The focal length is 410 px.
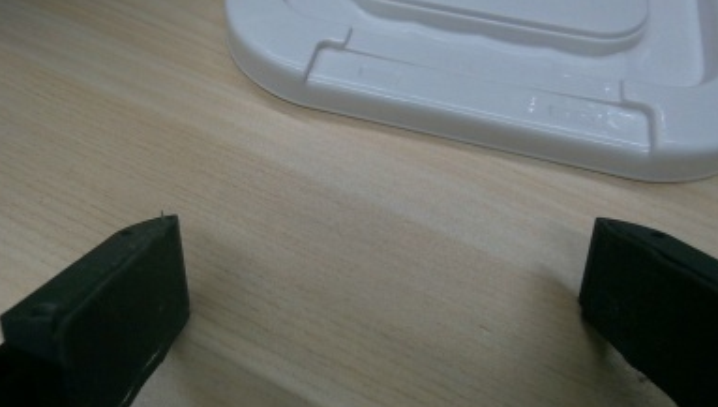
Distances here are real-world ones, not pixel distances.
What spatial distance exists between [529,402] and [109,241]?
0.088 meters

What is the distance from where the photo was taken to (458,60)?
0.401 feet

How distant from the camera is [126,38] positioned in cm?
13.4

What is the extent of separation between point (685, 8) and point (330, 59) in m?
0.118

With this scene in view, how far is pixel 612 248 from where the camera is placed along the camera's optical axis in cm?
7.8

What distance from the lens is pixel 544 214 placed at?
0.109 meters

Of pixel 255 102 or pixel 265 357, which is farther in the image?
pixel 255 102

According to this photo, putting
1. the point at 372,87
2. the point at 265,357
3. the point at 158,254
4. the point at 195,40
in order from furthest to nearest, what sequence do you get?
the point at 195,40 > the point at 372,87 > the point at 265,357 > the point at 158,254

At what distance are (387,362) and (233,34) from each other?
10.2cm

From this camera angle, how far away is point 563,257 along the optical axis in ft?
0.339

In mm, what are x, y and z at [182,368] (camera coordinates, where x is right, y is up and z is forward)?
(-39, -36, 88)

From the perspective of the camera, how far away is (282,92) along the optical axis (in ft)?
0.394

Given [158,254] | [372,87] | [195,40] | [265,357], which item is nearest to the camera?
[158,254]

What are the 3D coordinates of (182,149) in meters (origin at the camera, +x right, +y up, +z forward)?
(-0.050, 0.015, 0.114)

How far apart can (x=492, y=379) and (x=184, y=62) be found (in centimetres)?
12.6

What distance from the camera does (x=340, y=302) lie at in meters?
0.096

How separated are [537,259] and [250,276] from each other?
0.071 meters

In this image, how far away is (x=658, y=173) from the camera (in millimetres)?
111

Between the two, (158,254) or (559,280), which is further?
(559,280)

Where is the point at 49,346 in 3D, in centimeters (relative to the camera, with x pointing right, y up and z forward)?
(-3.6, -1.7, 4.6)

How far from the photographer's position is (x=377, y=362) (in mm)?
91

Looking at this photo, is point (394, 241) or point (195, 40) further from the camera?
point (195, 40)

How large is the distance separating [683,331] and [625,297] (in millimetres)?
11
